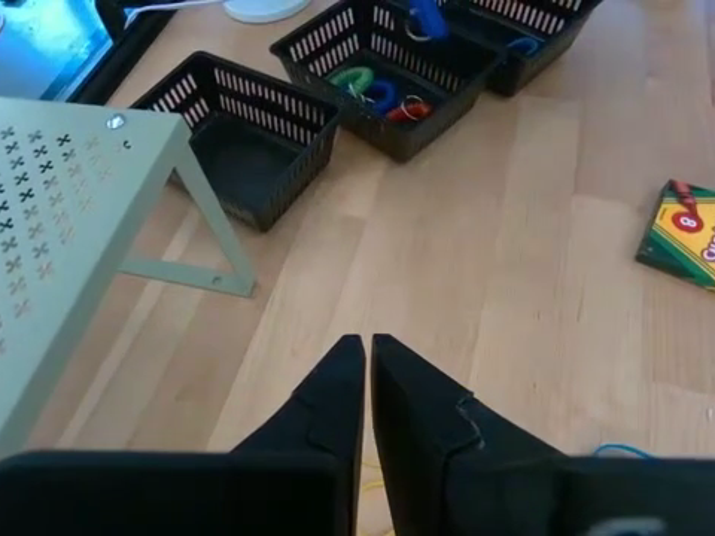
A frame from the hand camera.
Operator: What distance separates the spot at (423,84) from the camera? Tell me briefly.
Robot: Depth: 43.3 centimeters.
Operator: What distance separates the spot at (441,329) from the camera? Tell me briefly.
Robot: Depth: 31.5 centimeters.
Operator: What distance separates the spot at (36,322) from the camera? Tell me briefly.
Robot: Depth: 16.0 centimeters.
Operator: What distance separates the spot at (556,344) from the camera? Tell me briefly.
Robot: Depth: 30.7 centimeters.
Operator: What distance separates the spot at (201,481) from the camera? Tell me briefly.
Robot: Depth: 3.4 centimeters.
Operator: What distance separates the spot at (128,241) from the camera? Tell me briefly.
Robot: Depth: 18.7 centimeters.
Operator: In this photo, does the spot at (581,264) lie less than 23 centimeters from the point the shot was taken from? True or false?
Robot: false
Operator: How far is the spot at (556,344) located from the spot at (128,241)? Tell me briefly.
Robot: Roughly 25.2 centimeters.
